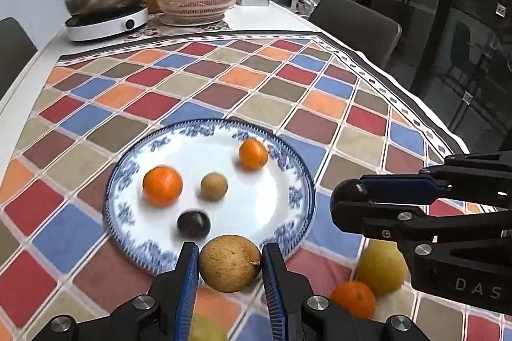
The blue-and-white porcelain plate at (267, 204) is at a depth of 283 mm.
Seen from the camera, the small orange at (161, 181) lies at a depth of 258 mm.
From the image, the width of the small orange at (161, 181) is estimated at 40 mm.
